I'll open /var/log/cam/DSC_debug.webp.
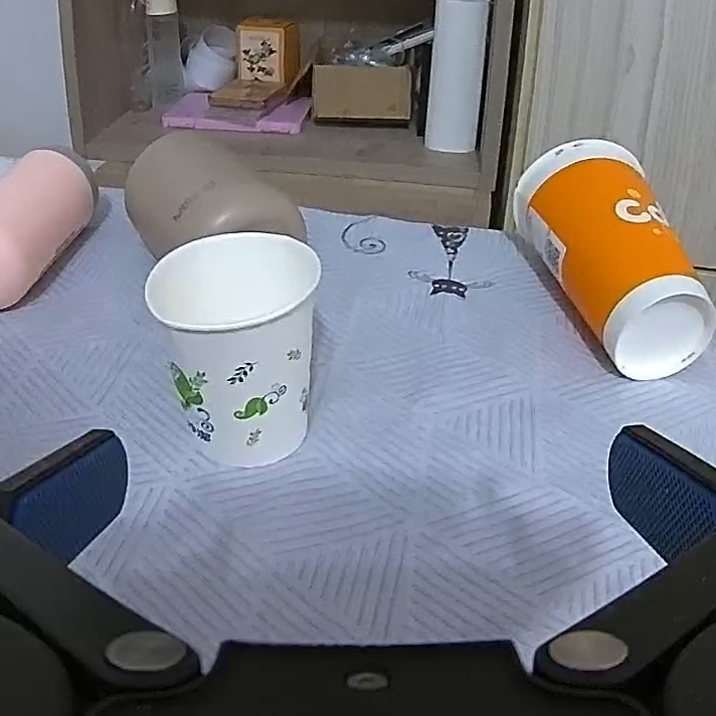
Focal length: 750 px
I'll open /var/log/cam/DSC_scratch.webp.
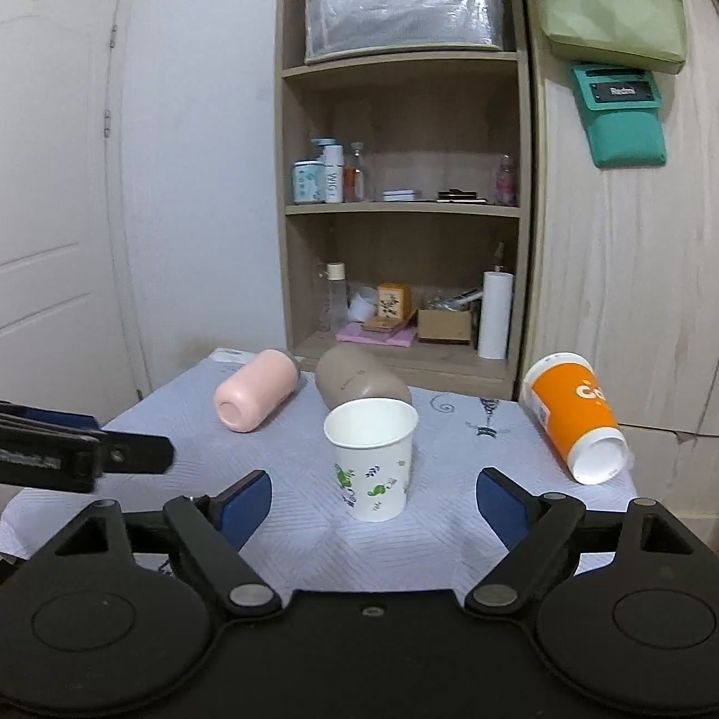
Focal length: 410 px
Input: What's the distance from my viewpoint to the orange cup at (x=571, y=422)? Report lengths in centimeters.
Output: The camera is separated from the orange cup at (x=571, y=422) by 35.7 cm.
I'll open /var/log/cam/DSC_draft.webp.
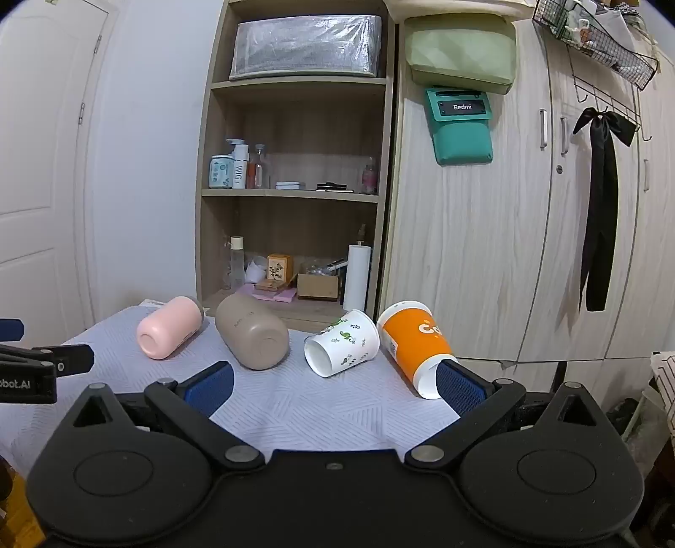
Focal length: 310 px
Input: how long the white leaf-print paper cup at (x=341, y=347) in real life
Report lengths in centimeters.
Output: At full length, the white leaf-print paper cup at (x=341, y=347) measures close to 10.2 cm.
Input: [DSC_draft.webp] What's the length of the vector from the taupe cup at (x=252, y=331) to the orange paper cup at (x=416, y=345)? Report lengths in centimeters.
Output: A string stretched from the taupe cup at (x=252, y=331) to the orange paper cup at (x=416, y=345) would measure 19.9 cm.
